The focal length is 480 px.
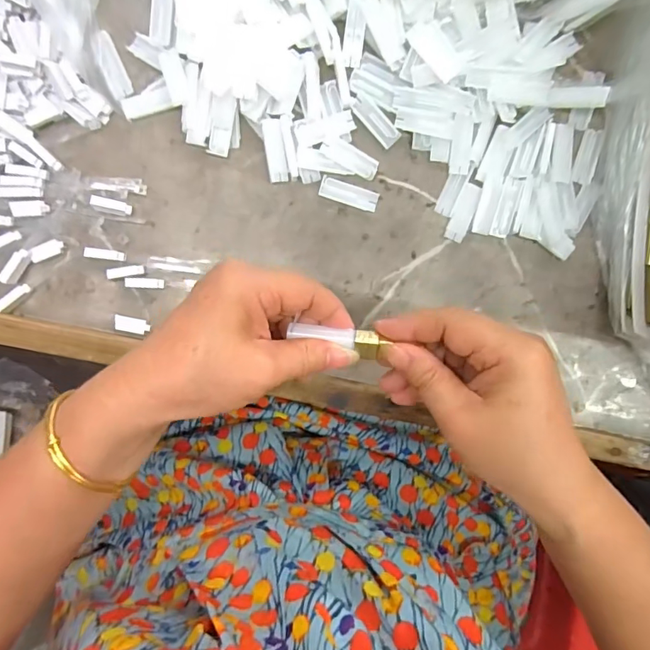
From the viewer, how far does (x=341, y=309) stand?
10.25 inches

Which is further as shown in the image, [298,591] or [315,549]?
[315,549]

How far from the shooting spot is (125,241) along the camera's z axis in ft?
1.091

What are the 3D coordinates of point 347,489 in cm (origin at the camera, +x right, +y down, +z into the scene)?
(1.6, 12.2, 35.2)

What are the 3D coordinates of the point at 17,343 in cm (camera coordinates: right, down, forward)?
(-20.2, 1.2, 31.2)

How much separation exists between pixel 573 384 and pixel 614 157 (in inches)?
6.35

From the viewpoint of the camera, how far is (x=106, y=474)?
240 mm

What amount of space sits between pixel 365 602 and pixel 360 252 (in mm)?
219

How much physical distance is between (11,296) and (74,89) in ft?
0.478

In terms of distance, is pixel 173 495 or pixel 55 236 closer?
pixel 55 236

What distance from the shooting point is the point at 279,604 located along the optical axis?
0.220 metres

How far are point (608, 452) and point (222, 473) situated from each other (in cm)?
27.2

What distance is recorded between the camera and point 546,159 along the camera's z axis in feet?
1.092

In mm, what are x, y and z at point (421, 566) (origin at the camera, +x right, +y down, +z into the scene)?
(60, 151, 298)

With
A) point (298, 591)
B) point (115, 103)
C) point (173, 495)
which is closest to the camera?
point (298, 591)

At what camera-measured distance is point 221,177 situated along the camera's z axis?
33.8 cm

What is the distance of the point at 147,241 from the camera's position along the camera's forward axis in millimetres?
335

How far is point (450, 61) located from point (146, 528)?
1.278 ft

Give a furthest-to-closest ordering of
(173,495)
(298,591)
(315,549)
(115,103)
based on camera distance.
(173,495) > (115,103) > (315,549) > (298,591)

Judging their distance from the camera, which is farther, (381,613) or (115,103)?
(115,103)

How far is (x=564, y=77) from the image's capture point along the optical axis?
0.345 meters

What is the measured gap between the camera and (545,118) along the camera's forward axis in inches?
13.24

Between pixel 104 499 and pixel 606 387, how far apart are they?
13.54 inches
